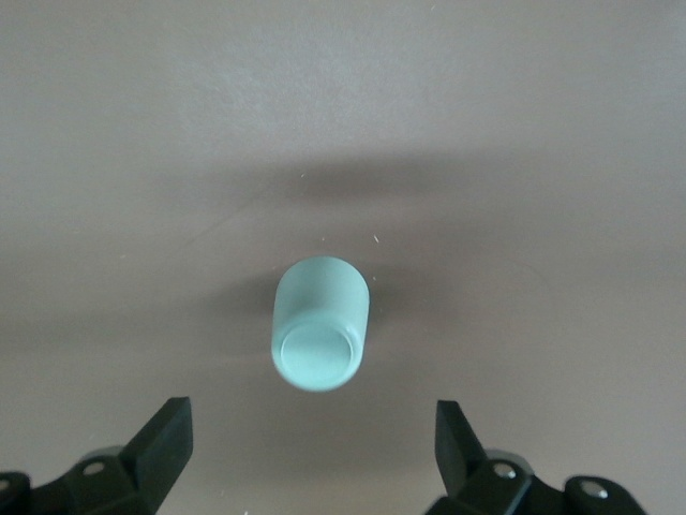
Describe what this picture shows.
A pale mint-green cup-like object sits on a plain greyish surface, with two black gripper jaws reaching in from the bottom of the view.

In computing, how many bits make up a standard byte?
Eight bits

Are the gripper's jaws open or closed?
The gripper's jaws are open, with a wide gap between them.

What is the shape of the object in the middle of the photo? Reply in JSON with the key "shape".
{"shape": "cylindrical"}

Is the gripper going to be short of the upside-down mint green cup at (319, 323) even after moving 3.9 cm in the direction it points? Answer yes or no.
Yes

